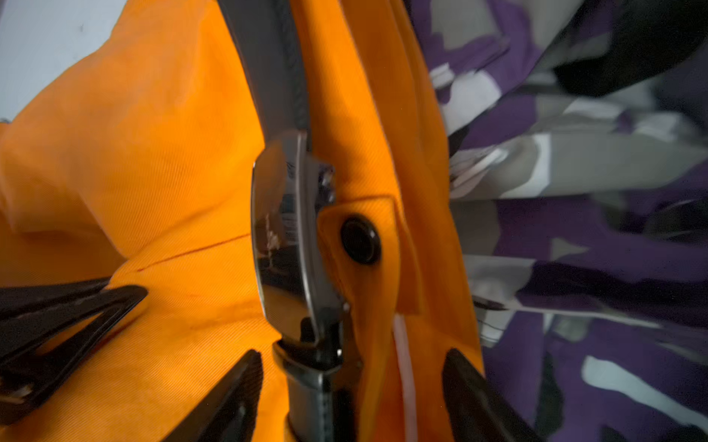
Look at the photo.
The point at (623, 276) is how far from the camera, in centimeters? 11.9 centimeters
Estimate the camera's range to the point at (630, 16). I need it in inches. 4.0 inches
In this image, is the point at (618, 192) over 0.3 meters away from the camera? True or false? False
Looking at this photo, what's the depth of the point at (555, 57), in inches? 5.2 inches
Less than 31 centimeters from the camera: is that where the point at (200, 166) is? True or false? True
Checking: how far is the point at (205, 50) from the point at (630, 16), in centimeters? 17.9 centimeters
